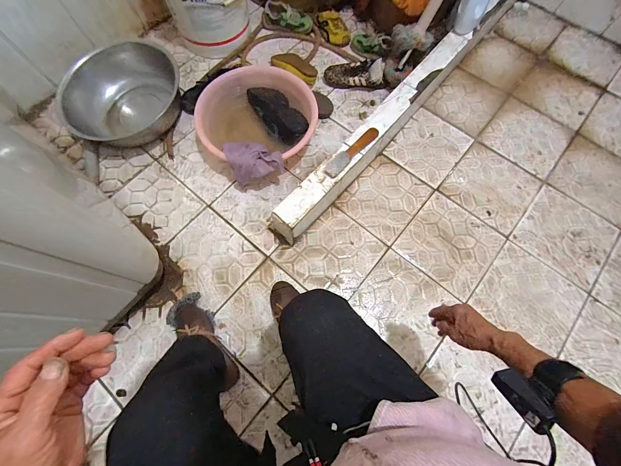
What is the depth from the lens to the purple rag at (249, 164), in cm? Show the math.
Edges: (228, 163), (283, 163)
Physical size parallel to the image plane ≈ 16.5 cm
Size in pixels = 283 - 228 = 55 px
Focal length ≈ 290 px
Depth = focal length * physical size / size in pixels = 290 * 16.5 / 55 = 87.0 cm
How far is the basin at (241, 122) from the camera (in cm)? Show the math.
Edges: (193, 115), (318, 115)
Physical size parallel to the image plane ≈ 39.9 cm
Size in pixels = 318 - 193 = 125 px
Depth = focal length * physical size / size in pixels = 290 * 39.9 / 125 = 92.6 cm
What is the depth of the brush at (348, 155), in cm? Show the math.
Edges: (326, 174), (377, 129)
Physical size parallel to the image plane ≈ 19.2 cm
Size in pixels = sqrt((377 - 326)^2 + (174 - 129)^2) = 68 px
Depth = focal length * physical size / size in pixels = 290 * 19.2 / 68 = 81.9 cm
